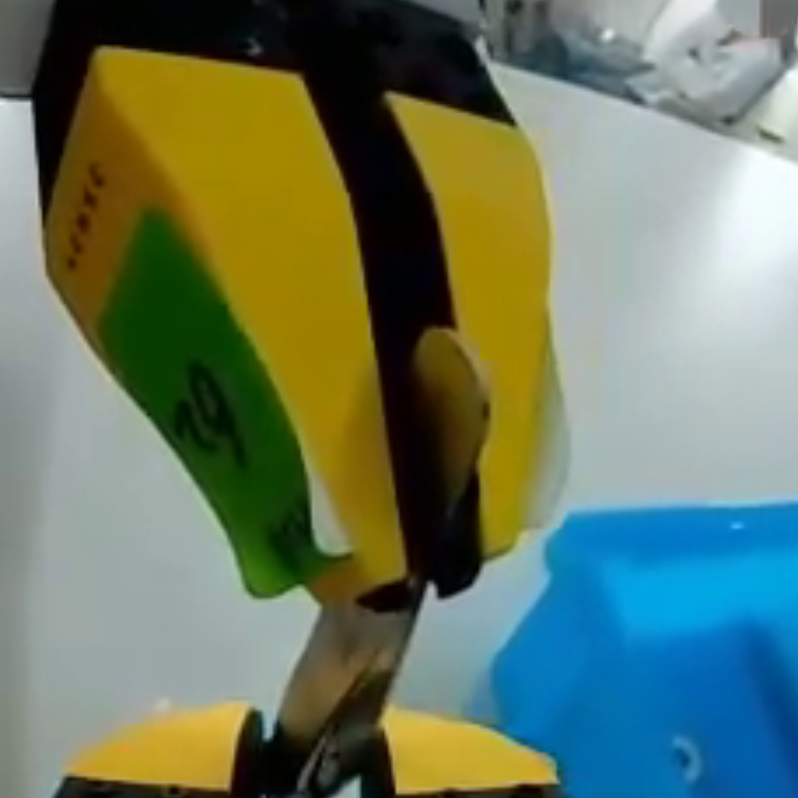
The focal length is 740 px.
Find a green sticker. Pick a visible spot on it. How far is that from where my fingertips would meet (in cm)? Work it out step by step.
Where the fingertips would meet: at (337, 718), depth ≈ 12.5 cm
Green sticker: at (176, 344), depth ≈ 6.3 cm
Forward = object depth - fingertip depth = 6.3 - 12.5 = -6.2 cm
Right of the fingertips ≈ -1.6 cm
Down from the fingertips ≈ -6.5 cm
Total distance = √(forward² + right² + down²) = √((-6.2)² + (-1.6)² + (-6.5)²) = 9.1 cm
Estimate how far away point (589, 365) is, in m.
0.298
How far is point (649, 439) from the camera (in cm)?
26.7
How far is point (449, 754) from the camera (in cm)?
9.1
